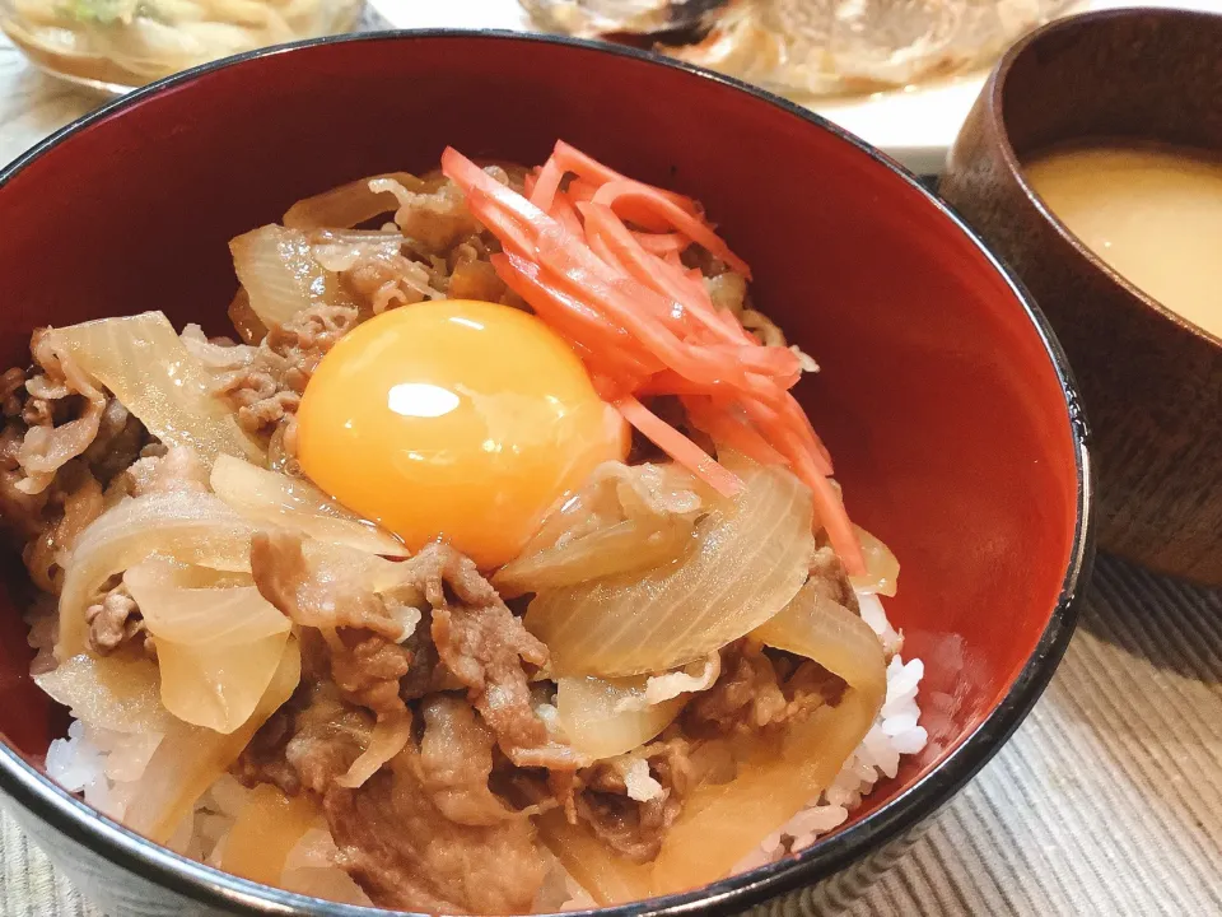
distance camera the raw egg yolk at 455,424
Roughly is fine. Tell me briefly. Around 8 inches.
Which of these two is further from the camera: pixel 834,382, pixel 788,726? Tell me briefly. Farther: pixel 834,382
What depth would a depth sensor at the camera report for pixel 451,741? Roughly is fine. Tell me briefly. About 7 inches.
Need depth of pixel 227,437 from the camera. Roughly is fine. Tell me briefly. Depth: 8 inches.
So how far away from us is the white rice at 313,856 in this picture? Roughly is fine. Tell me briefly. It's about 7 inches away.
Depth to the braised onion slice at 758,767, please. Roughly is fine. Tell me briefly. Close to 8 inches.
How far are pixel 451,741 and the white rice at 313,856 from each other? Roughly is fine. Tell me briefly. They're about 1 inch apart.
